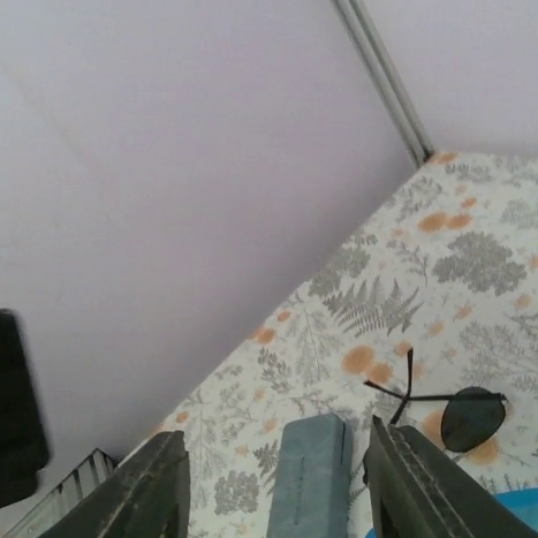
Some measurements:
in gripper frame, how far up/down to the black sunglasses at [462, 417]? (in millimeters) The up/down move of the end effector in its own frame that lines it up with the black sunglasses at [462, 417] is 232 mm down.
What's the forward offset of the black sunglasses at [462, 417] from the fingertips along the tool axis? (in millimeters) Along where the gripper points, the separation between its tips and the black sunglasses at [462, 417] is 283 mm.
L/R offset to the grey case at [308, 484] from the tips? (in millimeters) Compared with the fingertips, the grey case at [308, 484] sits off to the side by 18 mm to the right.
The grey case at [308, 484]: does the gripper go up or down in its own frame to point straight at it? In the end effector's frame, pointing straight at the grey case at [308, 484] requires the gripper to move down.
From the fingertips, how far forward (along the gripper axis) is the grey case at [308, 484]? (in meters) Along the tool axis, the grey case at [308, 484] sits beyond the tool tip by 0.265 m.
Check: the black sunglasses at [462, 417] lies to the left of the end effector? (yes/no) no
